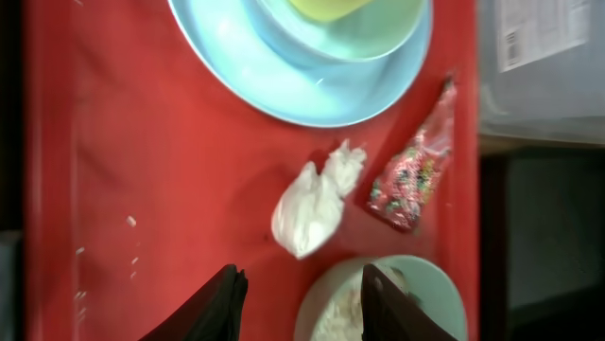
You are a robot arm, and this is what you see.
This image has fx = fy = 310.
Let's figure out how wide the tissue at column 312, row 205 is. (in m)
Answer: Measured across, the tissue at column 312, row 205 comes to 0.036 m.
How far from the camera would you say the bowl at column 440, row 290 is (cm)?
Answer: Seen from the camera, the bowl at column 440, row 290 lies at a depth of 19.5 cm.
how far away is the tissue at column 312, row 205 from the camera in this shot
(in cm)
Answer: The tissue at column 312, row 205 sits 18.0 cm from the camera.
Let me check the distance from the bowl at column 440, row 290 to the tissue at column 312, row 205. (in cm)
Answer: Measured in 3D, the distance from the bowl at column 440, row 290 to the tissue at column 312, row 205 is 10.1 cm.
